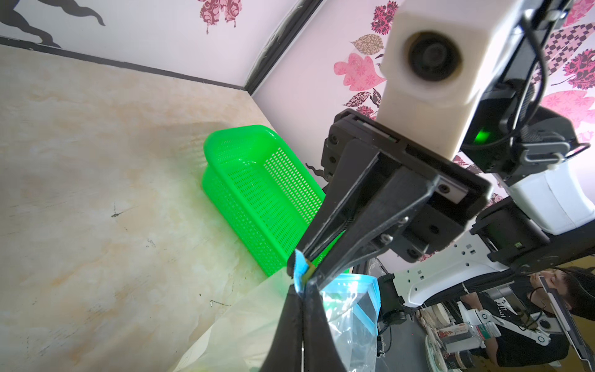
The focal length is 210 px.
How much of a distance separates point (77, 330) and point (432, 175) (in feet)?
1.14

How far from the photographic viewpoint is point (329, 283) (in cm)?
10.7

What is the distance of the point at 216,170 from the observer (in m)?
0.34

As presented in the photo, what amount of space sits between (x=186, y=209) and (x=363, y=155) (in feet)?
1.14

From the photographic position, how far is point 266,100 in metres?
0.85

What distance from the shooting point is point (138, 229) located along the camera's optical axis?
0.975 ft

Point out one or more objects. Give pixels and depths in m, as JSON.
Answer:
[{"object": "green basket", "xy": [257, 180], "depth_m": 0.544}]

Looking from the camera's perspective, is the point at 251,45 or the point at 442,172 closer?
the point at 442,172

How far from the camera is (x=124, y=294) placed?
9.88 inches

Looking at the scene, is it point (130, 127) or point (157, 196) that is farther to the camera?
point (130, 127)

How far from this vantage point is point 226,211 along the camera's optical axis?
0.39 metres

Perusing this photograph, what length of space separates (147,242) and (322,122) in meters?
0.64

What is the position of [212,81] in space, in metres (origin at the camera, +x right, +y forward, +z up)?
(-0.294, 0.687, 0.294)

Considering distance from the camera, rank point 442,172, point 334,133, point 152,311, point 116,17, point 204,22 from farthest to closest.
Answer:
1. point 204,22
2. point 116,17
3. point 152,311
4. point 334,133
5. point 442,172

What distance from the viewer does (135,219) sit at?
0.30 m

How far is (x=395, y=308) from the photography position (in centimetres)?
44.7

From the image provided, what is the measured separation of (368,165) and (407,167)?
21mm

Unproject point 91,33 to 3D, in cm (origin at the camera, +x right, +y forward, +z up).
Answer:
(-40.5, 40.0, 25.9)
